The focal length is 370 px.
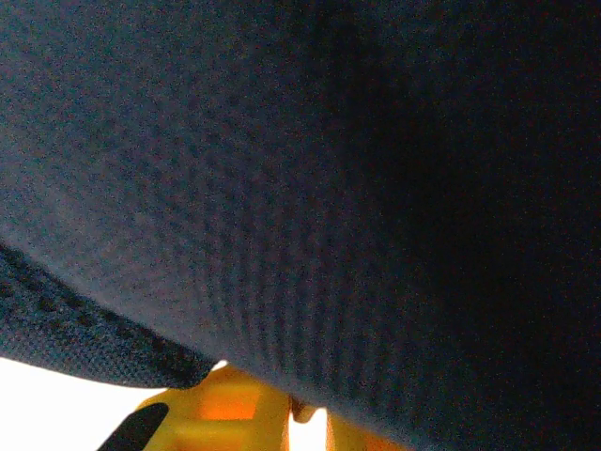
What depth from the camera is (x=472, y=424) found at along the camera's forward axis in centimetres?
4.9

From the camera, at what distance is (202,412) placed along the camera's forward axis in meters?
0.066

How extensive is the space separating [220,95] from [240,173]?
0.010 meters

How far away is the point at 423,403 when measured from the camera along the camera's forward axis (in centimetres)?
4.8

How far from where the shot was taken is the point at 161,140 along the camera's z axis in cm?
4.5

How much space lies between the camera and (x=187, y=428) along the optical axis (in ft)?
0.193

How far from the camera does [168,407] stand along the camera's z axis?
0.205 ft

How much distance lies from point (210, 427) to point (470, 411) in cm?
3.9

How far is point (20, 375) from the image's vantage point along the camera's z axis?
129mm

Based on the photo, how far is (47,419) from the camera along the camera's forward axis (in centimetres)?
13.0

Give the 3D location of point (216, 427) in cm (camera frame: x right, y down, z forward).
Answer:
(-1.4, 3.3, 5.9)

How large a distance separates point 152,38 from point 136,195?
19 mm

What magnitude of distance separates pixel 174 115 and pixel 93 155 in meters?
0.012

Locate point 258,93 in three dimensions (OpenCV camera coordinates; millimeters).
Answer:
(-5, -17, 47)

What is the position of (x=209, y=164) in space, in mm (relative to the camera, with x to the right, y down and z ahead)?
(-11, -7, 45)

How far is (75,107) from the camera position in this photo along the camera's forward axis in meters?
0.045
